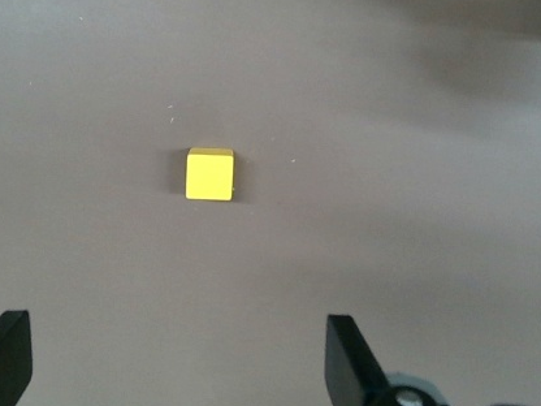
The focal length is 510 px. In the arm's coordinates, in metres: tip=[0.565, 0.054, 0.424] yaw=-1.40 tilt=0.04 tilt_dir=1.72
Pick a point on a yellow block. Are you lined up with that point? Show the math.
Yellow block: pixel (208, 164)
Spot straight below the gripper: (216, 159)
Error right in the picture ~ -0.008 m
Error up in the picture ~ -0.006 m
Picture right, in the arm's axes = (cos(yaw), sin(yaw)) = (cos(-1.40), sin(-1.40)) = (0.170, -0.985)
Picture up, in the arm's axes = (-sin(yaw), cos(yaw)) = (0.985, 0.170)
Move = error right * picture right + error up * picture up = -0.008 * (0.170, -0.985) + (-0.006) * (0.985, 0.170) = (-0.007, 0.007) m
Target = tip + move = (0.565, 0.054) + (-0.007, 0.007) = (0.558, 0.061) m
Distance to move = sqrt((-0.007)**2 + 0.007**2) = 0.010 m
Lined up (within 0.02 m)? 0.010 < 0.02, so yes
